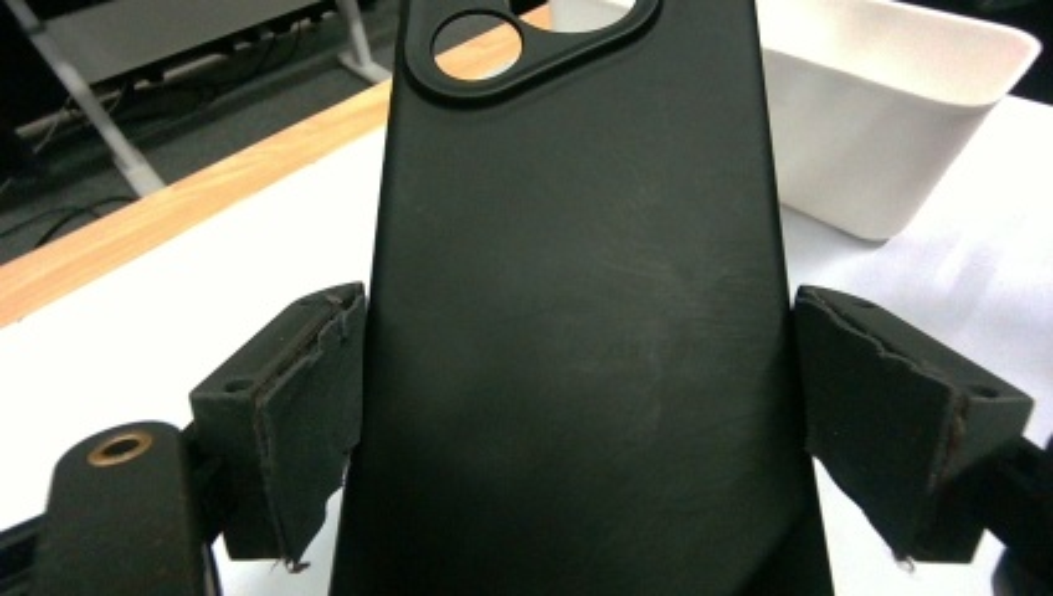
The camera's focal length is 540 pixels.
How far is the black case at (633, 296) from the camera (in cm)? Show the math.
Actual size ≈ 7.3 cm
Edge pixels: (373, 296), (786, 296)
Apparent size = 786 − 373 = 413 px
Distance = focal length × actual size / apparent size = 540 × 7.3 / 413 = 9.5 cm
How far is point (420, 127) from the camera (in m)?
0.111
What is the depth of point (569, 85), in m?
0.105
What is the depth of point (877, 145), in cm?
27.5
